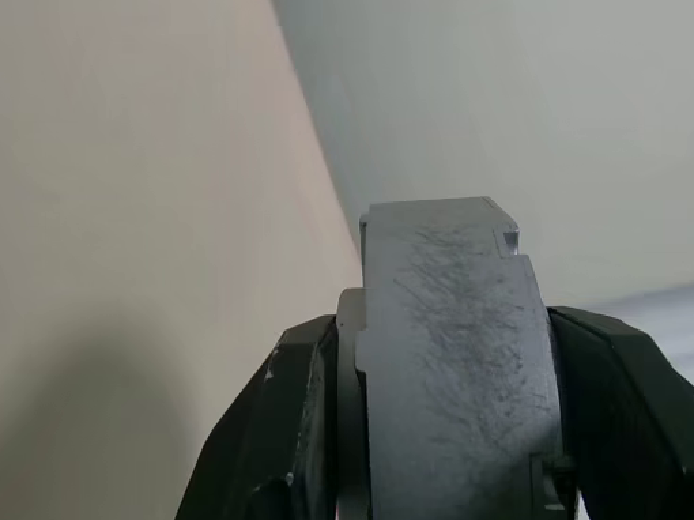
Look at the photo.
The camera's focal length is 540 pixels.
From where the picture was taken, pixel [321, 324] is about 0.094 meters away.
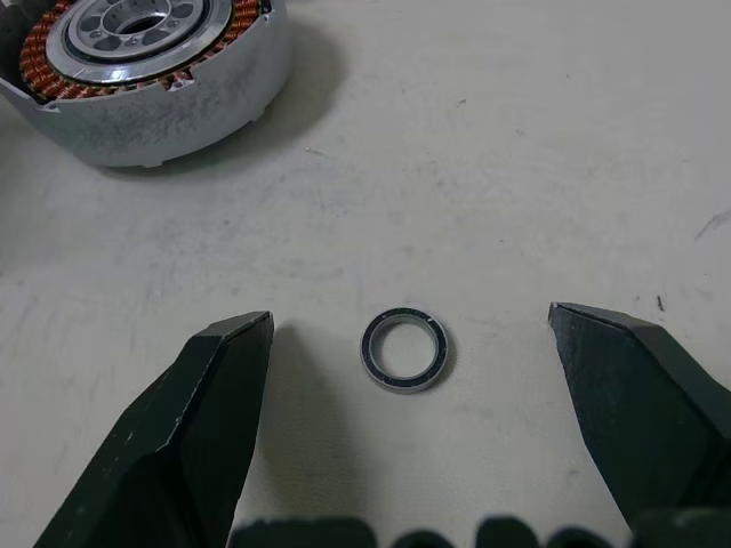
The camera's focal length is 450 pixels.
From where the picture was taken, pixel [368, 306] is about 0.109 meters away.
